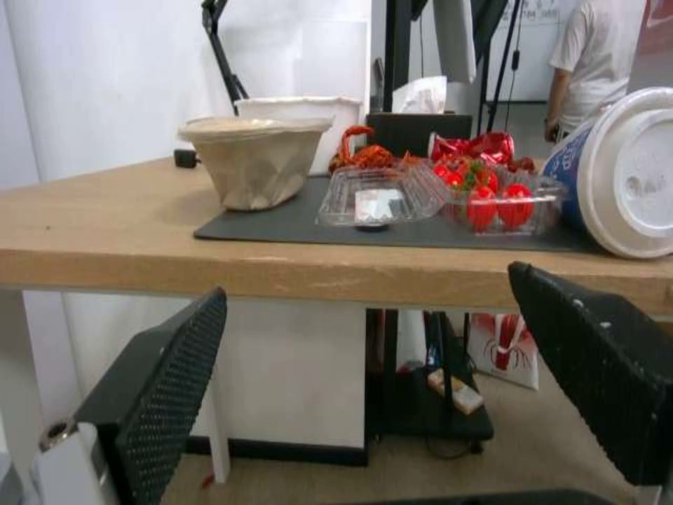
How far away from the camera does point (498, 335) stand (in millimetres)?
1359

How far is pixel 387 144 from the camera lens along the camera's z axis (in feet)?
2.40

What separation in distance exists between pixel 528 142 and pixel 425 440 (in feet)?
7.27

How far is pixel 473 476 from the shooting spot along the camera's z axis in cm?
103.8

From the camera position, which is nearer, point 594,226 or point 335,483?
point 594,226

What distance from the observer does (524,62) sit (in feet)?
7.56

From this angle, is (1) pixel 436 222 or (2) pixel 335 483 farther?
(2) pixel 335 483

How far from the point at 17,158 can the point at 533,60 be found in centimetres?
270.6

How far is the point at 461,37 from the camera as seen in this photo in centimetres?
116.8

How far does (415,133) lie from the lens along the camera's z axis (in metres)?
0.72

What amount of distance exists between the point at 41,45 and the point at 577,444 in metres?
1.79

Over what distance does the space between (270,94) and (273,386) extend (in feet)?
2.02

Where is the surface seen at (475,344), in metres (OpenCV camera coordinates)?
(0.590, 0.267, 1.434)

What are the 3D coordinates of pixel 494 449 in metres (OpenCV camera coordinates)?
(0.524, 0.467, 1.119)

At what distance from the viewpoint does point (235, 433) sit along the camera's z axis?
1.08 m

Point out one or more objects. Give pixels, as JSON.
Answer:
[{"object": "fine dimpled texture", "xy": [167, 393]}]

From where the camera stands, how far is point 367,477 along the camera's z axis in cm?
103.1

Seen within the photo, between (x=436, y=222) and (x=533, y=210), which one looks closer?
(x=533, y=210)
